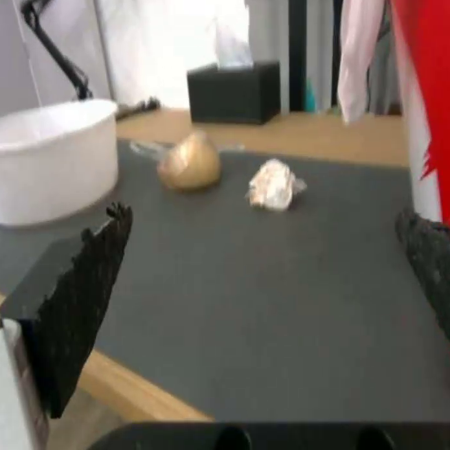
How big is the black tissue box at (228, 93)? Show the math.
Actual size: about 22.7 cm
Edge pixels: (189, 95), (279, 92)
Size in pixels = sqrt((279 - 189)^2 + (95 - 92)^2) = 90 px
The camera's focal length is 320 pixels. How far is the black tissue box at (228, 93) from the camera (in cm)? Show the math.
Distance = focal length * actual size / size in pixels = 320 * 22.7 / 90 = 80.7 cm
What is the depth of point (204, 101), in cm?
78.4
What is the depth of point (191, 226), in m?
0.392
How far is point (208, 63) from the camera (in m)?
0.898
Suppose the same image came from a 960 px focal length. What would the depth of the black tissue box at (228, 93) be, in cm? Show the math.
Distance = focal length * actual size / size in pixels = 960 * 22.7 / 90 = 242.1 cm
